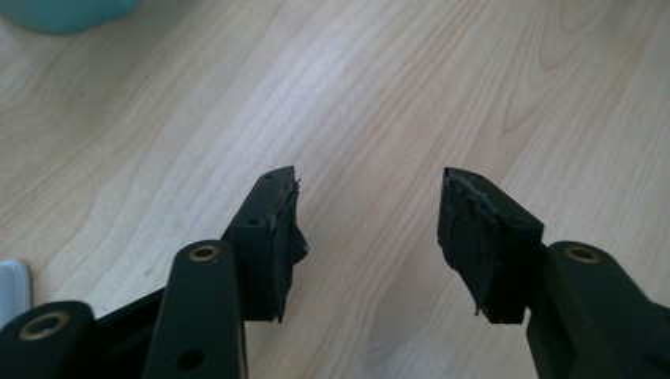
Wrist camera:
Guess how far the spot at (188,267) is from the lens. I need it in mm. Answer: I'd say 67 mm.
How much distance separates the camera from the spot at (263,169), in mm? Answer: I'd say 148 mm.
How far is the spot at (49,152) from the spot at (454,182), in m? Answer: Best guess: 0.153 m.
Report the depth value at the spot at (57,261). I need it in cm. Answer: The spot at (57,261) sits about 12.9 cm away.
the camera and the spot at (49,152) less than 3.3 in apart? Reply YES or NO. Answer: NO
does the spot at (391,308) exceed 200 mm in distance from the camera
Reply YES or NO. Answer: NO
